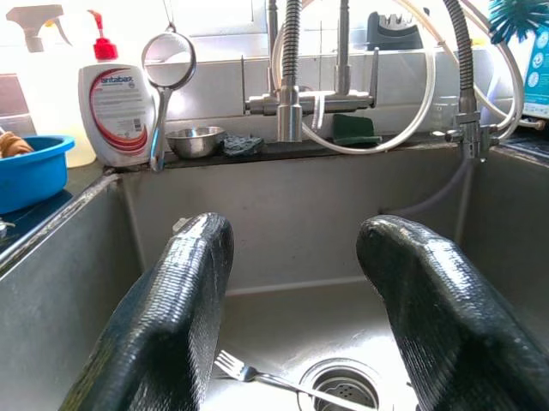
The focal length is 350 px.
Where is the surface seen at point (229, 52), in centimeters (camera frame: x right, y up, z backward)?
(-7.5, 24.2, -53.8)

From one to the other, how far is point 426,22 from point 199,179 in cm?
37.4

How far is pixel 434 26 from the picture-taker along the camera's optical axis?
44.9cm

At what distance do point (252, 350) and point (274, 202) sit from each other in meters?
0.211

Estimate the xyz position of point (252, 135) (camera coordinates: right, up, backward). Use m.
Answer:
(-0.037, 0.106, -0.519)

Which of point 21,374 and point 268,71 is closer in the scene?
point 21,374

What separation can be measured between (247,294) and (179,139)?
0.889 ft

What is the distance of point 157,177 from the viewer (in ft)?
1.582

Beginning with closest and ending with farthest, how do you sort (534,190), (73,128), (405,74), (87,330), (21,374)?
(21,374) → (87,330) → (534,190) → (73,128) → (405,74)

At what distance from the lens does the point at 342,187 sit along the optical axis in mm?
522

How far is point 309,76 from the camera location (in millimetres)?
506

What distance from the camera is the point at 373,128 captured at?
53.2 cm

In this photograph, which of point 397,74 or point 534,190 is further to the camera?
point 397,74

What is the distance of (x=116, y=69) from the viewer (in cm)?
43.1

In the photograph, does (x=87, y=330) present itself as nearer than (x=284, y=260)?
Yes

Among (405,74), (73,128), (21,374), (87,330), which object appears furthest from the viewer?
(405,74)

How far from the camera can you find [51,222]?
312mm

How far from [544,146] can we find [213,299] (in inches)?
20.89

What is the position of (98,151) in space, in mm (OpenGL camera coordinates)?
(-241, 73, -459)

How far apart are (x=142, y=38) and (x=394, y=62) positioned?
0.365 m

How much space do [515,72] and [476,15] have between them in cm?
8.3

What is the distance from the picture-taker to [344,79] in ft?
1.564

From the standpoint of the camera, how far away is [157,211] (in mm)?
500
